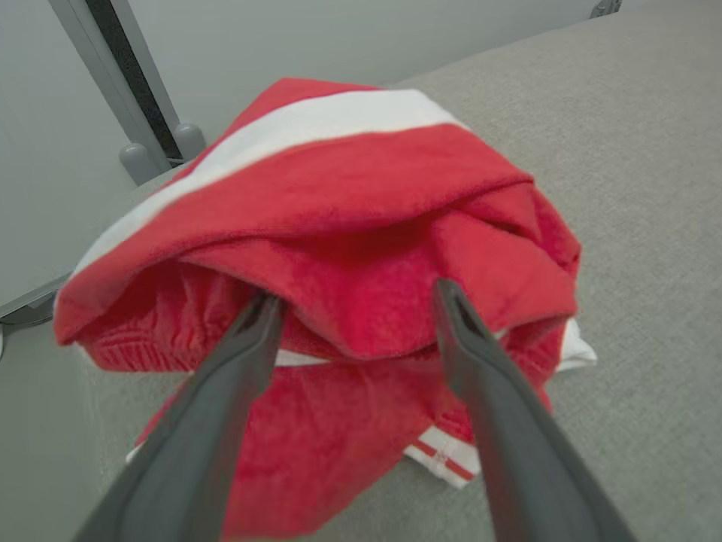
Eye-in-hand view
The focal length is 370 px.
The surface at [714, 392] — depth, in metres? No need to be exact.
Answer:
Roughly 0.17 m from the viewpoint.
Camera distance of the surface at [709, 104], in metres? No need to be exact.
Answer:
I'd say 0.30 m.
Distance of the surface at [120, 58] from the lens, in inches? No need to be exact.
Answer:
Roughly 17 in from the viewpoint.
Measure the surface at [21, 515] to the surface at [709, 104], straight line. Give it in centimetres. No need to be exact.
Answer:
About 92 cm apart.
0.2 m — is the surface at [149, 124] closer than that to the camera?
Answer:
No.
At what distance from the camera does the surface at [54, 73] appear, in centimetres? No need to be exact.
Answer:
Maybe 41 cm.
